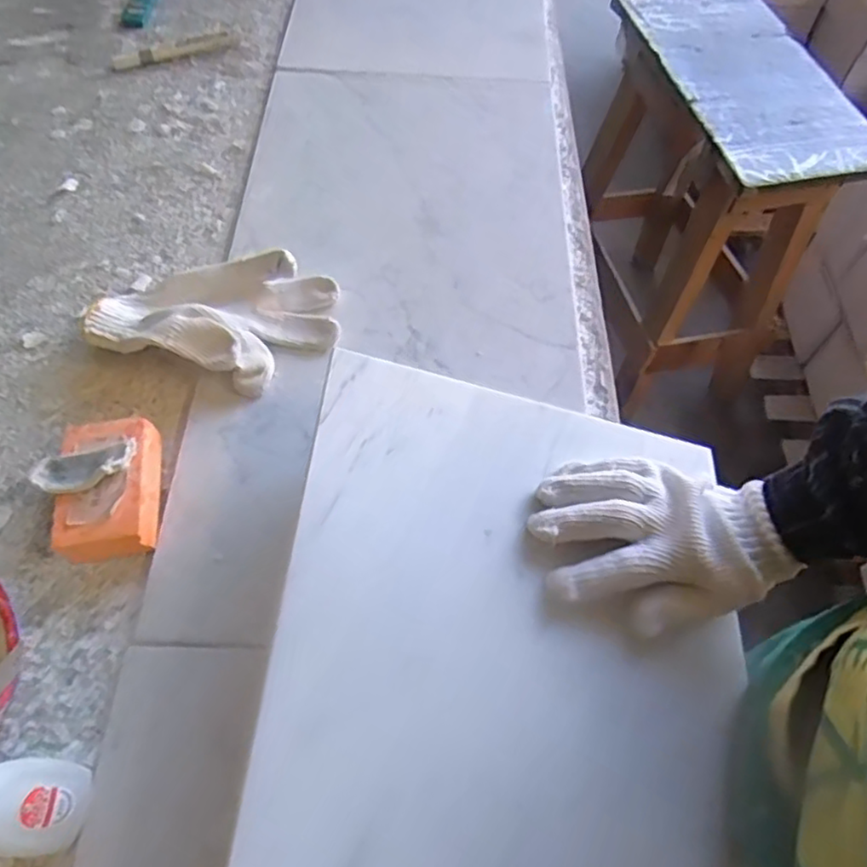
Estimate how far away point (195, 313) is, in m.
0.498
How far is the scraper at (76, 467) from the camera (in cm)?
43.9
